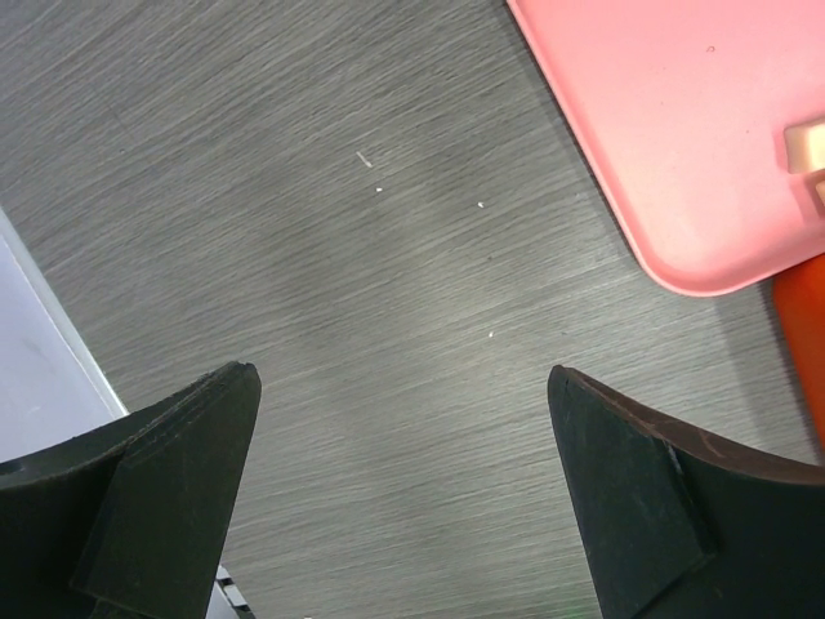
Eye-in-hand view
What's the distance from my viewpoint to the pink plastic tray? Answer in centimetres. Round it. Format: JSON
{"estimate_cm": 23}

